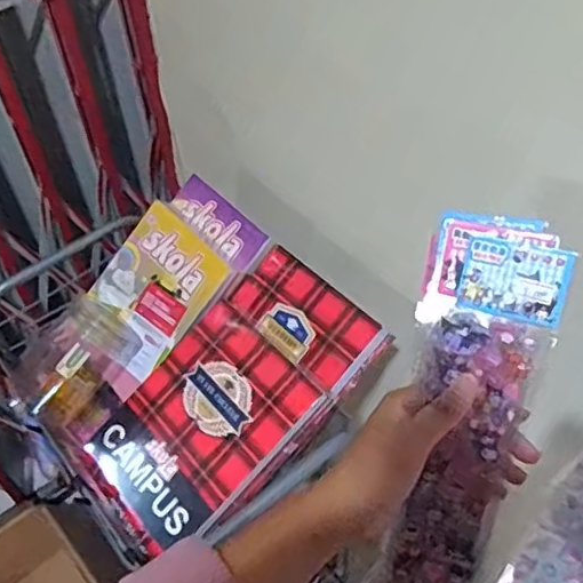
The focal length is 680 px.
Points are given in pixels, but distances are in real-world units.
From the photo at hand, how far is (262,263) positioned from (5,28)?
0.482 m

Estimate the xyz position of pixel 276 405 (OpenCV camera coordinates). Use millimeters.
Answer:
(-16, 119, 713)

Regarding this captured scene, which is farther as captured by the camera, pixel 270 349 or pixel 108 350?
pixel 108 350

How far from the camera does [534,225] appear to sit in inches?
16.20

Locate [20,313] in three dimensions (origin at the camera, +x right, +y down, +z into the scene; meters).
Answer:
(-0.369, 0.030, 0.918)

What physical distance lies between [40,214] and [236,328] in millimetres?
512

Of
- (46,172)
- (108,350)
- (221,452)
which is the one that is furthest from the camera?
(46,172)

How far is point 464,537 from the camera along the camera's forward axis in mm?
455

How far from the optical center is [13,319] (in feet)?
3.008

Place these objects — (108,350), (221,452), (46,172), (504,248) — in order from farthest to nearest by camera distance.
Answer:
(46,172)
(108,350)
(221,452)
(504,248)

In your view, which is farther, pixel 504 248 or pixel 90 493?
pixel 90 493

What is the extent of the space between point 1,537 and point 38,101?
2.675ft

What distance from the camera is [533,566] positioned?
1.524 feet

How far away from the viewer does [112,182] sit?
112.3 cm

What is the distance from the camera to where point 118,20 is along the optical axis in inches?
38.85

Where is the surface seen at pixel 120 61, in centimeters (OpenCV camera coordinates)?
(-26.0, -35.1, 102.6)

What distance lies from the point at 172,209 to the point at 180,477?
35.2 cm

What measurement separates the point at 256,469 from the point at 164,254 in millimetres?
305

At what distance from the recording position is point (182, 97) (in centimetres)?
105.9

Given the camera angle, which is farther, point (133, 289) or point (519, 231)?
point (133, 289)

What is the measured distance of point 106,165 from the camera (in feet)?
3.649

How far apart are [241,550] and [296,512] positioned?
0.126 feet

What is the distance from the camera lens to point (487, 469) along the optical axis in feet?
1.441
